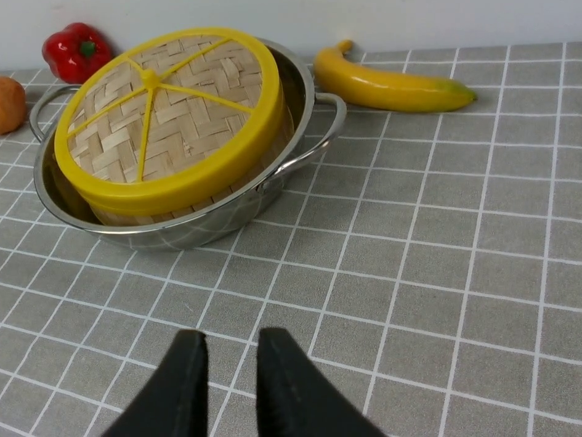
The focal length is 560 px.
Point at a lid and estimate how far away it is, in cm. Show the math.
Location: (170, 121)
Opposite edges: (61, 169), (278, 76)
Apparent size = sqrt((278 - 61)**2 + (169 - 76)**2) = 236 px
Physical size ~ 21.9 cm
Depth = focal length * physical size / apparent size = 560 * 21.9 / 236 = 52.0 cm
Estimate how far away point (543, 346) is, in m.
0.362
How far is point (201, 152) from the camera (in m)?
0.477
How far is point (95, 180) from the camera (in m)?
0.505
